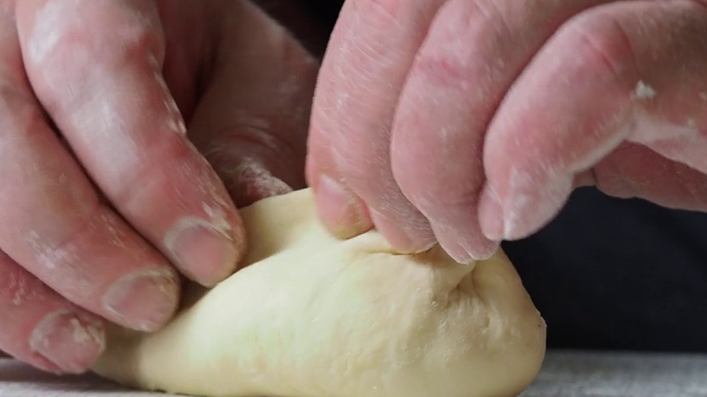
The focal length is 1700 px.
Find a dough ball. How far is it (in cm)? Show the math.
Position in the image: (343, 323)
Edge pixels: (115, 330), (543, 327)
Apparent span = √((543 - 115)² + (330 - 327)²) = 428 px
Real span ≈ 9.2 cm
Distance = focal length × real span / apparent span = 1700 × 9.2 / 428 = 36.5 cm
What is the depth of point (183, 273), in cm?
39.0
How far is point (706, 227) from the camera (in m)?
0.493
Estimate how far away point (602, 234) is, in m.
0.501
